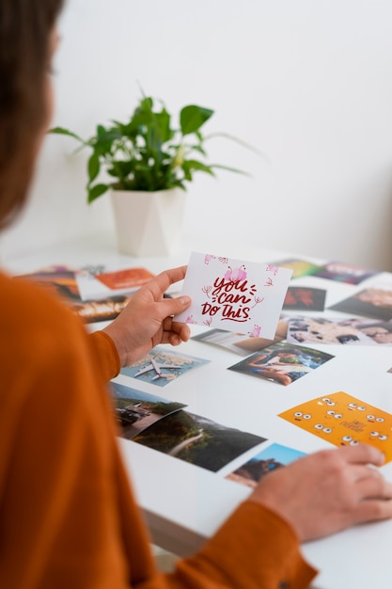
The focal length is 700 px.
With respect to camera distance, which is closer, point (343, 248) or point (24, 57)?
point (24, 57)

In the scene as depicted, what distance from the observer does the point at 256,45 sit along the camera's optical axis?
89.3 inches

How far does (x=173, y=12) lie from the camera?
201 cm

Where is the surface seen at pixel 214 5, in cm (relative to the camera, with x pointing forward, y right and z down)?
(212, 6, -88)

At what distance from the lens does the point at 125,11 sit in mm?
1877

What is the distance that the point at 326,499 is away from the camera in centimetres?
70

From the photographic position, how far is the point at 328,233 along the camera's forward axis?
274 cm

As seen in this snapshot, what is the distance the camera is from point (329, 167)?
2.62 m

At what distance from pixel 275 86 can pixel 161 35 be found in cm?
53

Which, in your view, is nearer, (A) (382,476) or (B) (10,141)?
(B) (10,141)

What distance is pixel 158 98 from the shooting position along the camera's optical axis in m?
2.05

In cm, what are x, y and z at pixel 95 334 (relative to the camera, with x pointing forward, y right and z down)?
(105, -15, 6)

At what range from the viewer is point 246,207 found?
244cm

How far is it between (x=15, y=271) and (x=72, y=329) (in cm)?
120

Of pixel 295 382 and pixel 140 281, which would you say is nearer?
pixel 295 382

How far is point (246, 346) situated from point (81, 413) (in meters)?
0.77

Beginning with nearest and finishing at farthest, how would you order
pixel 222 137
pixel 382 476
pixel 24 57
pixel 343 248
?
pixel 24 57 → pixel 382 476 → pixel 222 137 → pixel 343 248

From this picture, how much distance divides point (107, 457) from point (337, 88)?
2292 mm

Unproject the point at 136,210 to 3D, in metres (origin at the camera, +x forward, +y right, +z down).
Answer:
(1.72, -0.15, -0.21)

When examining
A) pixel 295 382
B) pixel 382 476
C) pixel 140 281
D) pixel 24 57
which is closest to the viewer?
pixel 24 57

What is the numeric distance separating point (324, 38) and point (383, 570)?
2.13 m

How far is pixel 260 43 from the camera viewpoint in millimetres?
2279

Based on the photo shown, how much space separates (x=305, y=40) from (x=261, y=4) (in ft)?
0.77
